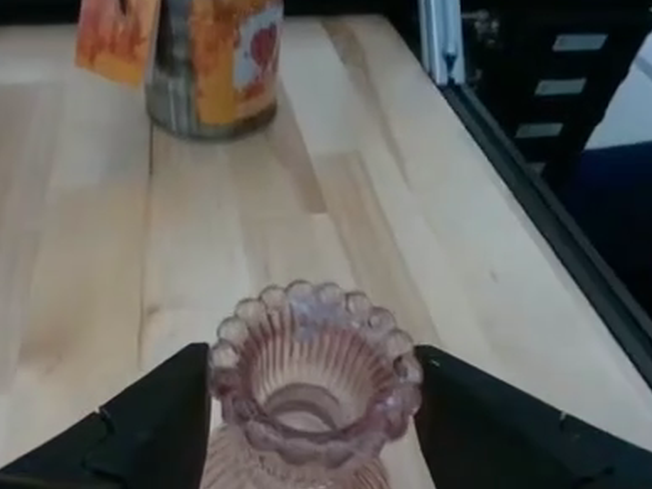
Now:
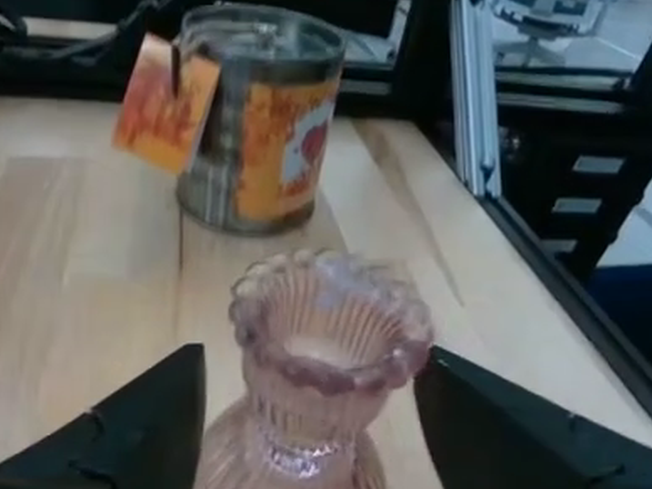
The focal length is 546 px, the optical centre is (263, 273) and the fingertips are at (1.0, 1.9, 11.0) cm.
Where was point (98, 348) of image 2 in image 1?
[79, 250]
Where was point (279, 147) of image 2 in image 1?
[229, 53]
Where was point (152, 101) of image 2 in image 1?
[104, 19]
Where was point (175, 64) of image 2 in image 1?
out of view
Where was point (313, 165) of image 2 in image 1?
[267, 68]
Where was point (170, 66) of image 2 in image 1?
out of view
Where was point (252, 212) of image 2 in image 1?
[213, 118]
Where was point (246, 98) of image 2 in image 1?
[189, 8]
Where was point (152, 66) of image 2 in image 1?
out of view
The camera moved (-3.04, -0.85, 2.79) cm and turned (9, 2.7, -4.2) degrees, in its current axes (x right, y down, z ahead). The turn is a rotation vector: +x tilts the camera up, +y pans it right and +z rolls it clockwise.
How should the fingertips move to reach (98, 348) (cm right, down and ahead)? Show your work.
Match in image 1: (79, 250)
Lens distortion: small
With the camera's turn undone = (79, 250) rotated by (-9, -2.7, 4.2) degrees = (48, 322)
Disparity in x = 48 - 98 = -50 px
Pixels from centre = 48 - 263 = -215 px
Depth = (focal length * move right - pixels from centre * move ahead) / disparity = (546 * (-3.04) - (-215) * 2.79) / (-50) = (-1659.84 - (-599.85)) / (-50) = -1059.99 / (-50) = 21.2 cm
Right of the camera = (x - centre x) * depth / focal length = (98 - 263) * 21.2 / 546 = -6.4 cm
Down from the camera = (y - centre y) * depth / focal length = (348 - 273) * 21.2 / 546 = 2.9 cm
Offset = (right, down, depth) - fingertips = (-6.4, 2.9, 21.2) - (1.0, 1.9, 11.0) = (-7.4, 1.0, 10.2) cm
Between the fingers? no
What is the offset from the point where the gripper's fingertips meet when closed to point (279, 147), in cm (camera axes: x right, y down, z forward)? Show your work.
Match in image 1: (229, 53)
Lens distortion: small
With the camera's turn undone = (229, 53) rotated by (-9, -2.7, 4.2) degrees = (218, 144)
Disparity in x = 218 - 279 = -61 px
Pixels from centre = 218 - 263 = -45 px
Depth = (focal length * move right - pixels from centre * move ahead) / disparity = (546 * (-3.04) - (-45) * 2.79) / (-61) = (-1659.84 - (-125.55)) / (-61) = -1534.29 / (-61) = 25.2 cm
Right of the camera = (x - centre x) * depth / focal length = (279 - 263) * 25.2 / 546 = 0.7 cm
Down from the camera = (y - centre y) * depth / focal length = (147 - 273) * 25.2 / 546 = -5.8 cm
Offset = (right, down, depth) - fingertips = (0.7, -5.8, 25.2) - (1.0, 1.9, 11.0) = (-0.3, -7.7, 14.2) cm
Between the fingers? no
